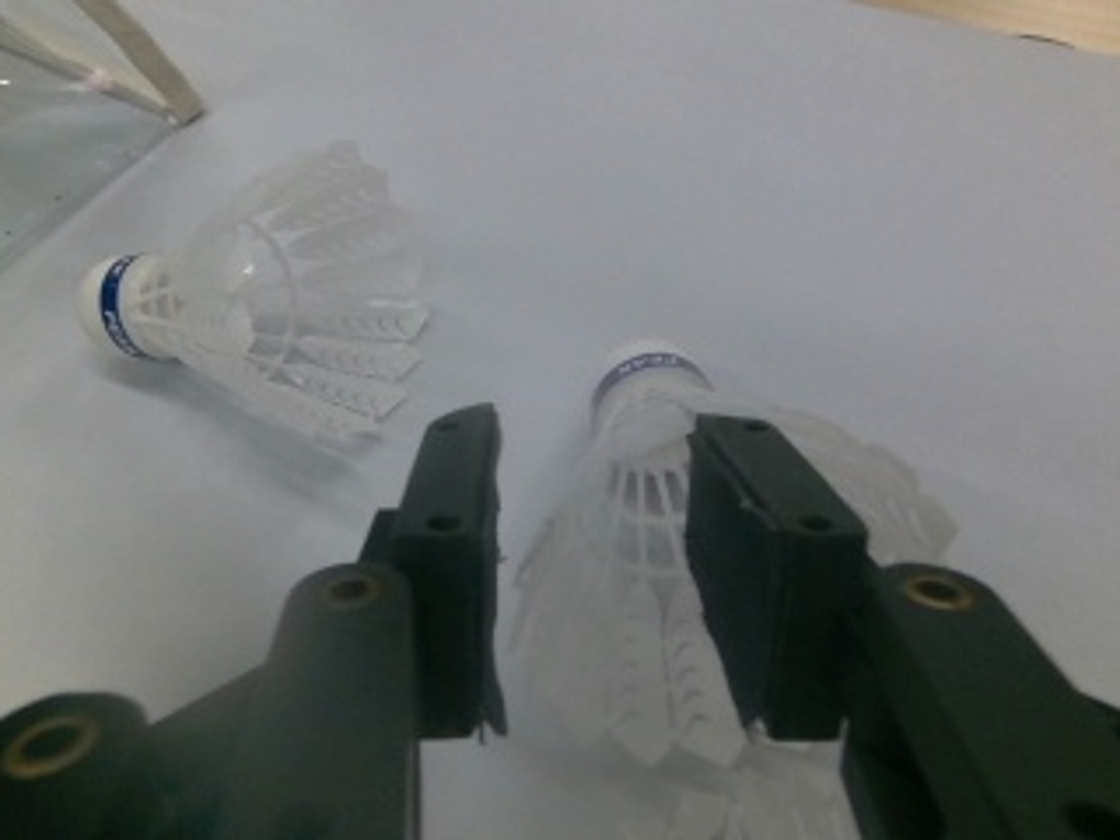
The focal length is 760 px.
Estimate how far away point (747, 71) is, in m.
0.251
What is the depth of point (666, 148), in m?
0.231
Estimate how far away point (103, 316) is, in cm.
17.8
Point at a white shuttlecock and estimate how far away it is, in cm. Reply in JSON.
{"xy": [278, 306], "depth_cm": 19.4}
